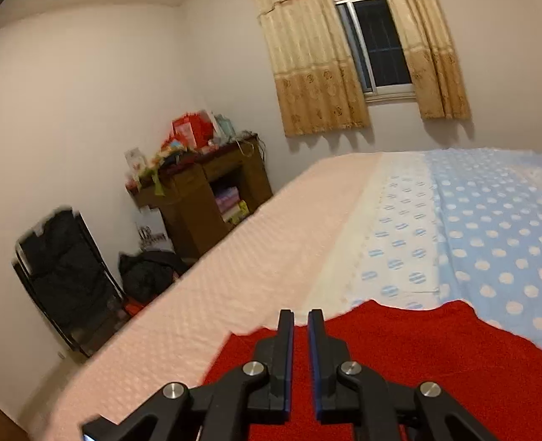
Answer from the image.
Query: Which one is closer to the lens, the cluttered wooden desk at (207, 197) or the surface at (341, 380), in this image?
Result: the surface at (341, 380)
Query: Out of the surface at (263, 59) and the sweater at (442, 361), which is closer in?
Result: the sweater at (442, 361)
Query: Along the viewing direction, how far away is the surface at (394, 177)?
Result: 2.7 feet
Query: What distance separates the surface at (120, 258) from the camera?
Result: 5.7 feet
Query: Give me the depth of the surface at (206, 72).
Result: 7.8 feet
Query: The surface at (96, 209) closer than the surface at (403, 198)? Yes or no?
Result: no
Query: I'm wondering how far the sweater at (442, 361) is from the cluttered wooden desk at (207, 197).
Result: 6.0 feet
